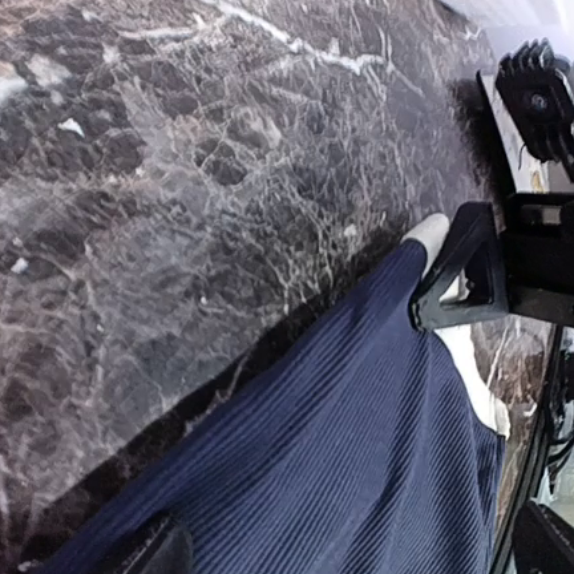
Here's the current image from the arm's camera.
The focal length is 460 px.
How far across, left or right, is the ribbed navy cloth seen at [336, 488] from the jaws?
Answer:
0.4 cm to the left, approximately.
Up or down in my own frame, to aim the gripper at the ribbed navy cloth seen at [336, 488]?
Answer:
Go down.
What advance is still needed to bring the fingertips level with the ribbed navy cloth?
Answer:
4.1 cm forward.
